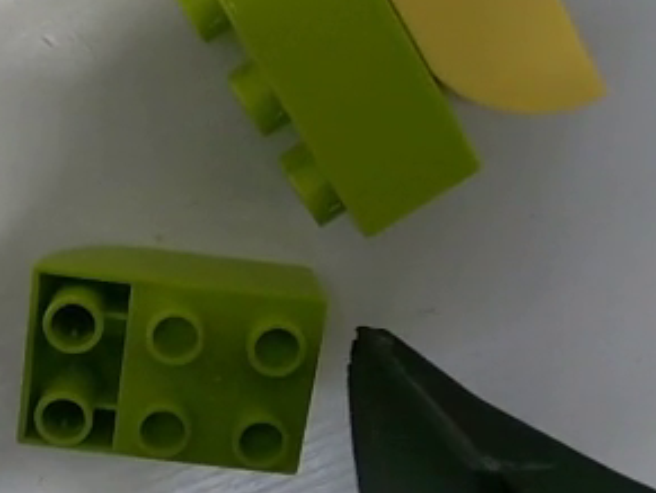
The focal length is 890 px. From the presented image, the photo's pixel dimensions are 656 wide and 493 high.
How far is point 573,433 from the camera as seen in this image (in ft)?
0.582

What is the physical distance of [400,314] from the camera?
0.542 feet

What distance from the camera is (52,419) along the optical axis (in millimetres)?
139

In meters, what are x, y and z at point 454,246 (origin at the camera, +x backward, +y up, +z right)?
(-0.164, 0.000, 0.022)

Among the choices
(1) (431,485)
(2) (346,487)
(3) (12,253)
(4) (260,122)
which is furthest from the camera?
(2) (346,487)

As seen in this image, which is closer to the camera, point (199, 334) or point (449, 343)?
point (199, 334)

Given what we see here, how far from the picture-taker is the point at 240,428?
141 millimetres

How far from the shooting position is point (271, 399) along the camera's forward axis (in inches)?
5.66

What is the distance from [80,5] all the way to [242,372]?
0.216 ft

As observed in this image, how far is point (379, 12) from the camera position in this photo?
0.120 metres

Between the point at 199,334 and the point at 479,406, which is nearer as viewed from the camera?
the point at 479,406

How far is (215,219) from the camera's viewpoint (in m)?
0.155

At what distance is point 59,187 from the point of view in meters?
0.149

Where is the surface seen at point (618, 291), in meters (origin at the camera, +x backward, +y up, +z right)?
(-0.171, -0.008, 0.052)

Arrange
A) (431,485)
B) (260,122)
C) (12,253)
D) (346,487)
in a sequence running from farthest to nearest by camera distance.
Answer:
1. (346,487)
2. (12,253)
3. (260,122)
4. (431,485)

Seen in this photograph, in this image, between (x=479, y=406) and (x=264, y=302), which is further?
(x=264, y=302)

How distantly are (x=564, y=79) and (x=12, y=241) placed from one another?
9.2cm

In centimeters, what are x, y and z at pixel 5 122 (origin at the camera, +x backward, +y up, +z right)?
(-14.5, 2.1, -5.5)

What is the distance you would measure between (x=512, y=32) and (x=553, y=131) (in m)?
0.041

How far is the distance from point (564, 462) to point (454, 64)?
56 mm

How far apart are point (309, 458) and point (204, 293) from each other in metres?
0.049

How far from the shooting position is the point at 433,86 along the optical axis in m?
0.124

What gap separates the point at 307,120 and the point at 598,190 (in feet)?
0.217
